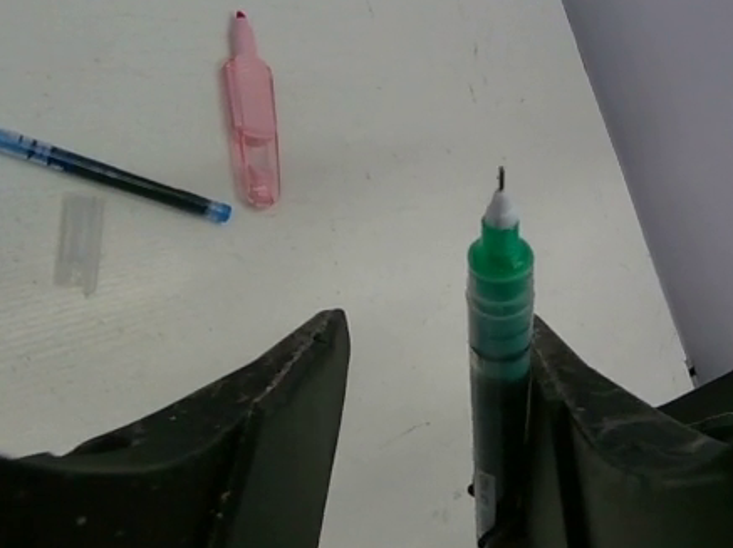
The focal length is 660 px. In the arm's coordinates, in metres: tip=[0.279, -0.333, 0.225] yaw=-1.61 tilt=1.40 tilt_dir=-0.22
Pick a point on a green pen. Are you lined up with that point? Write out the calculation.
Green pen: at (499, 258)
Where the gripper would land if it went straight down: (104, 432)
Offset right in the image ≈ -0.034 m (as if seen from straight overhead; perspective puts the point's pixel right of the landing spot)
Offset up in the image ≈ -0.010 m (as if seen from straight overhead; perspective puts the point's pixel above the landing spot)
Image right, in the arm's axes = (cos(yaw), sin(yaw)) = (cos(-1.61), sin(-1.61)) = (-0.039, -0.999)
Image up, in the arm's axes = (-sin(yaw), cos(yaw)) = (0.999, -0.039)
Move = offset right * image right + offset up * image up = -0.034 * (-0.039, -0.999) + (-0.010) * (0.999, -0.039) = (-0.009, 0.034) m
Goal = tip + move = (0.279, -0.333) + (-0.009, 0.034) = (0.270, -0.299) m
Distance to move = sqrt((-0.009)^2 + 0.034^2) = 0.035 m
Lined up (within 0.02 m)? 0.035 >= 0.02, so no
